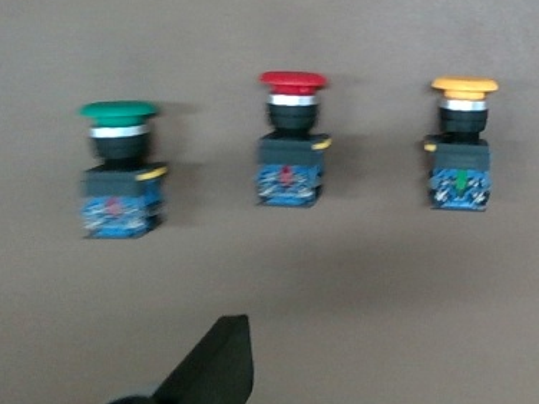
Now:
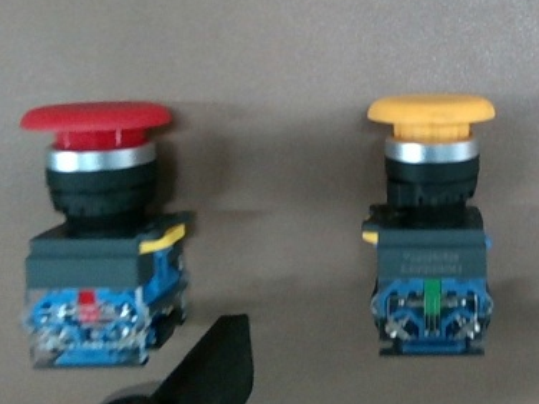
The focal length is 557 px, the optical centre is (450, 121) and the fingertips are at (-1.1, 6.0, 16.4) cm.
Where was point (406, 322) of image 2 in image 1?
[446, 192]
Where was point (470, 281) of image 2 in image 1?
[481, 173]
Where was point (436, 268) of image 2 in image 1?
[464, 164]
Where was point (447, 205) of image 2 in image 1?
[471, 133]
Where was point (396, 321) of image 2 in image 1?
[441, 192]
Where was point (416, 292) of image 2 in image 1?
[453, 177]
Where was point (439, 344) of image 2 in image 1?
[462, 204]
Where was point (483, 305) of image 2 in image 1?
[486, 185]
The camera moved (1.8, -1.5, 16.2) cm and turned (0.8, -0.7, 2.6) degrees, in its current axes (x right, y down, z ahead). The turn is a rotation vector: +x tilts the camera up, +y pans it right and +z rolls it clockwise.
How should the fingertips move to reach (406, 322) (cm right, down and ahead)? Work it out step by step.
Match in image 1: (446, 192)
Lens distortion: small
With the camera's turn undone = (446, 192) rotated by (-0.8, 0.7, -2.6) degrees = (456, 200)
Disparity in y = 200 − 322 = -122 px
Pixels from centre = 200 − 121 = 79 px
Depth = (focal length × move down − pixels from centre × move ahead) / disparity = (557 × (-1.5) − 79 × 16.2) / (-122) = (-835.5 − 1279.8) / (-122) = -2115.3 / (-122) = 17.3 cm
Right of the camera = (x − centre x) × depth / focal length = (406 − 450) × 17.3 / 557 = -1.4 cm
Down from the camera = (y − centre y) × depth / focal length = (322 − 121) × 17.3 / 557 = 6.2 cm
From the fingertips = (right, down, depth) − fingertips = (-1.4, 6.2, 17.3) − (-1.1, 6.0, 16.4) = (-0.3, 0.2, 0.9) cm
Would closing now pinch that exact spot? maybe
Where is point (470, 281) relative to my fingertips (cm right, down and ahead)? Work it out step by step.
Match in image 1: (481, 173)
Lens distortion: small
With the camera's turn undone = (481, 173) rotated by (-0.8, 0.7, -2.6) degrees = (490, 179)
Disparity in y = 179 − 281 = -102 px
Pixels from centre = 179 − 121 = 58 px
Depth = (focal length × move down − pixels from centre × move ahead) / disparity = (557 × (-1.5) − 58 × 16.2) / (-102) = (-835.5 − 939.6) / (-102) = -1775.1 / (-102) = 17.4 cm
Right of the camera = (x − centre x) × depth / focal length = (470 − 450) × 17.4 / 557 = 0.6 cm
Down from the camera = (y − centre y) × depth / focal length = (281 − 121) × 17.4 / 557 = 5.0 cm
From the fingertips = (right, down, depth) − fingertips = (0.6, 5.0, 17.4) − (-1.1, 6.0, 16.4) = (1.7, -1.0, 1.0) cm
Would closing now pinch that exact spot? maybe
